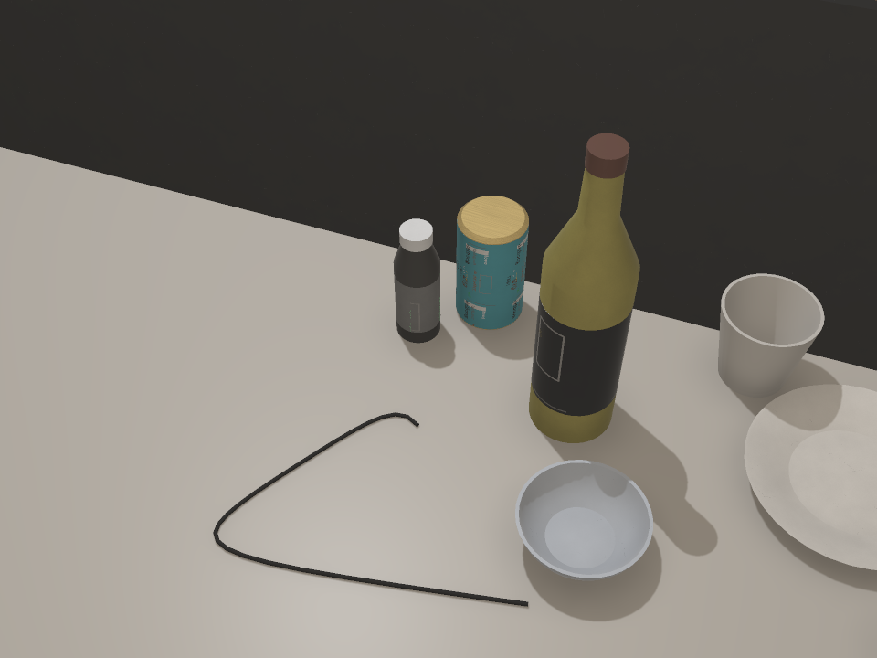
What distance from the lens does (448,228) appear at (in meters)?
1.569

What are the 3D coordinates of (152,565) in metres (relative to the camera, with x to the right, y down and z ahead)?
(-0.233, 0.192, 0.854)

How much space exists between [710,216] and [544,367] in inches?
23.42

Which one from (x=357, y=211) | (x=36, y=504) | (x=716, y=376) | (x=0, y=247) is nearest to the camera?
(x=36, y=504)

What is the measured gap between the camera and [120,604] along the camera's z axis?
2.724ft

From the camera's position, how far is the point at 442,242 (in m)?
1.594

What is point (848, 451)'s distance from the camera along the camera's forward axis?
92.2 centimetres

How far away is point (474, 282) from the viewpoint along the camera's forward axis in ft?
3.210

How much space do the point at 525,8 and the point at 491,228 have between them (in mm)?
434

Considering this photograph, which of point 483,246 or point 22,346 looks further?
point 22,346

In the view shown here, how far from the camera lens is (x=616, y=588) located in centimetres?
83.8

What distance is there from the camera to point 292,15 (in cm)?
139.1

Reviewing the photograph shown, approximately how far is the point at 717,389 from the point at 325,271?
16.05 inches

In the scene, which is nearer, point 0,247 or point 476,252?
point 476,252

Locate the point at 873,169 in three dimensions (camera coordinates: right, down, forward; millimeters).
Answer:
(518, -190, 1246)

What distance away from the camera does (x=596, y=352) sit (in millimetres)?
843

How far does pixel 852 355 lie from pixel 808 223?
0.239m
